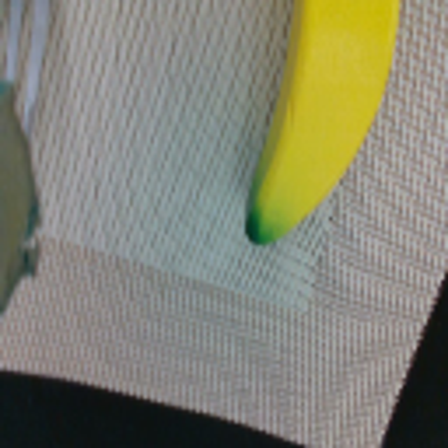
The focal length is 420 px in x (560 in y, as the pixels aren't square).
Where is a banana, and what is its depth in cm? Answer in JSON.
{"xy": [327, 106], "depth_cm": 9.4}
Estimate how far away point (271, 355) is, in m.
0.149
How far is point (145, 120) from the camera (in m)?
0.122
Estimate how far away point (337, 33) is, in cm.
8.9
